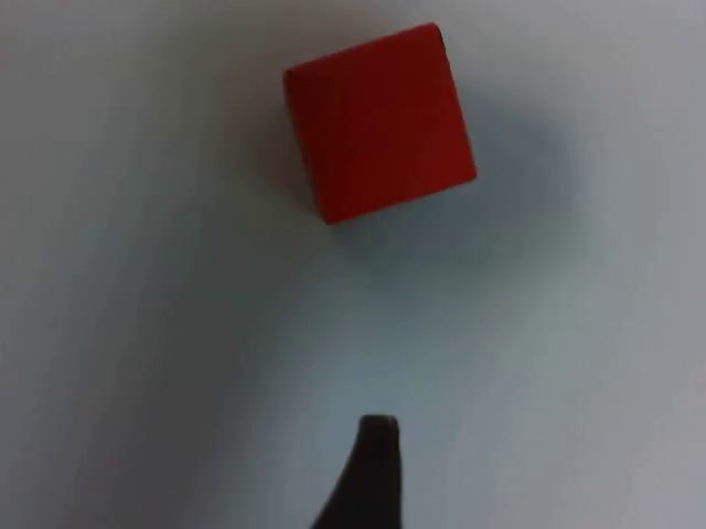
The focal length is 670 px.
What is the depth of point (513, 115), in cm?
26.1
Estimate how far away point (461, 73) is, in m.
0.258
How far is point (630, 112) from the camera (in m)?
0.264
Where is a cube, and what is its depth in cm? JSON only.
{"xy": [381, 122], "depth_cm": 20.7}
